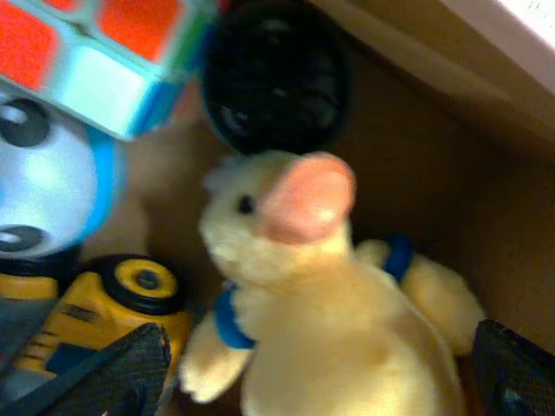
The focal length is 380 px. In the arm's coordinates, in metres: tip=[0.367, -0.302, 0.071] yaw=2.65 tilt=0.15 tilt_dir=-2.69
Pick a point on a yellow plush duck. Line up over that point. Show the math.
Yellow plush duck: pixel (315, 316)
Going straight down, the gripper lands at: (312, 291)
Offset right in the picture: about 0.000 m
Offset up in the picture: about -0.007 m
Picture right, in the arm's axes = (cos(yaw), sin(yaw)) = (cos(2.65), sin(2.65)) = (-0.882, 0.472)
Picture up, in the arm's axes = (-sin(yaw), cos(yaw)) = (-0.472, -0.882)
Move = offset right * picture right + offset up * picture up = 0.000 * (-0.882, 0.472) + (-0.007) * (-0.472, -0.882) = (0.003, 0.006) m
New position = tip + move = (0.367, -0.302) + (0.003, 0.006) = (0.370, -0.296) m
Length of the move = sqrt(0.003^2 + 0.006^2) = 0.007 m
Lined up to begin with (within 0.02 m)? 0.007 < 0.02, so yes
